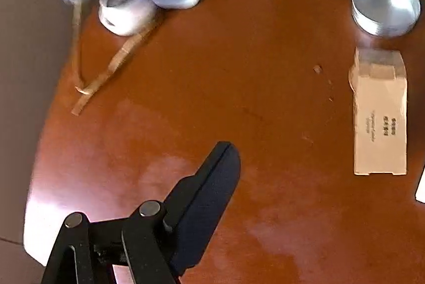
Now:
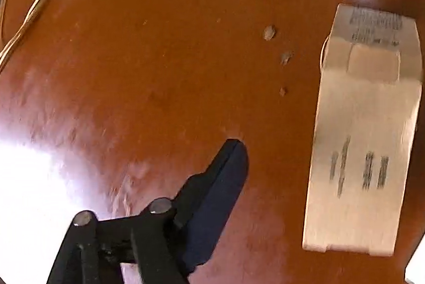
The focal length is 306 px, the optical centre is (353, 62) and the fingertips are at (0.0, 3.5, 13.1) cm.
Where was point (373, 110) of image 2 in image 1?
[384, 96]
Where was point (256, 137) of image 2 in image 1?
[317, 127]
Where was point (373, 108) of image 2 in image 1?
[384, 95]
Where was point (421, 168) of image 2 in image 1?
[415, 137]
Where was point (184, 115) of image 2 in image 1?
[265, 123]
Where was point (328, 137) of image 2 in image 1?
[364, 111]
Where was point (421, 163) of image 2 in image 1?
[414, 134]
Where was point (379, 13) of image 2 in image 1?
[379, 51]
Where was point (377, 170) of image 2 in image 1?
[390, 127]
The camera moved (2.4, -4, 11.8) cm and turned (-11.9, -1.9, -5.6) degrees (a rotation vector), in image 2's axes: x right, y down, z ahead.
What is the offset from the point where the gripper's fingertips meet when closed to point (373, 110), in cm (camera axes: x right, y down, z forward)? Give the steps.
Match in image 1: (384, 96)
Lens distortion: small
Corrected for the turn = (384, 96) rotated by (11.9, 1.9, 5.6) degrees = (394, 36)
Shift in y = 36 - 110 = -74 px
Pixels from centre = 36 - 62 = -26 px
Depth = (focal length * move down - pixels from centre * move ahead) / shift = (306 * (-4) - (-26) * 11.8) / (-74) = (-1224 - (-306.8)) / (-74) = -917.2 / (-74) = 12.4 cm
Right of the camera = (x - centre x) * depth / focal length = (373 - 353) * 12.4 / 306 = 0.8 cm
Down from the camera = (y - centre y) * depth / focal length = (110 - 62) * 12.4 / 306 = 1.9 cm
Offset = (right, down, depth) - fingertips = (0.8, 1.9, 12.4) - (0.0, 3.5, 13.1) = (0.8, -1.6, -0.7) cm
Would closing now pinch that exact spot? maybe
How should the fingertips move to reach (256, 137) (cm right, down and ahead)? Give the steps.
Match in image 1: (317, 127)
Lens distortion: small
Corrected for the turn = (317, 127) rotated by (11.9, 1.9, 5.6) degrees = (325, 59)
Shift in y = 59 - 137 = -78 px
Pixels from centre = 59 - 62 = -3 px
Depth = (focal length * move down - pixels from centre * move ahead) / shift = (306 * (-4) - (-3) * 11.8) / (-78) = (-1224 - (-35.4)) / (-78) = -1188.6 / (-78) = 15.2 cm
Right of the camera ~ -5.1 cm
Down from the camera ~ 3.9 cm
Offset = (right, down, depth) - fingertips = (-5.1, 3.9, 15.2) - (0.0, 3.5, 13.1) = (-5.1, 0.4, 2.1) cm
Would closing now pinch that exact spot? no
